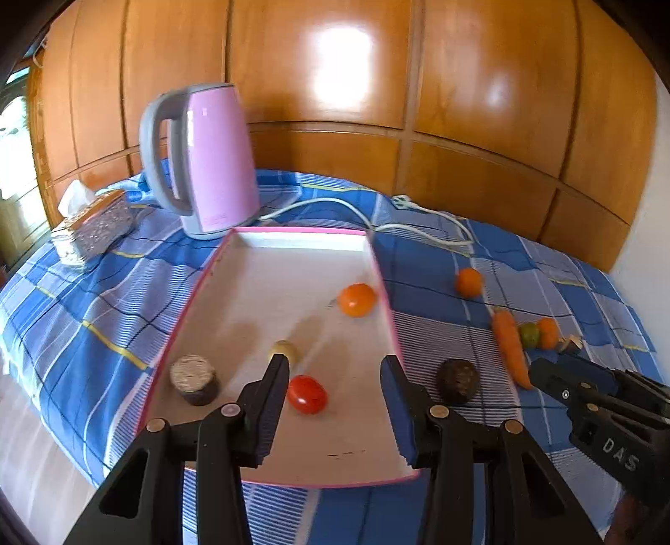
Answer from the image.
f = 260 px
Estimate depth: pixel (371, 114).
43.2 cm.
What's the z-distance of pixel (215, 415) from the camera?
6.7 cm.
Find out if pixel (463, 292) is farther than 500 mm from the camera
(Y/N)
N.
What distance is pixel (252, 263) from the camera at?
31.6 cm.
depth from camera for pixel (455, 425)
6.4 cm.
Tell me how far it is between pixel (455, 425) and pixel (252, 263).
29.6 cm.
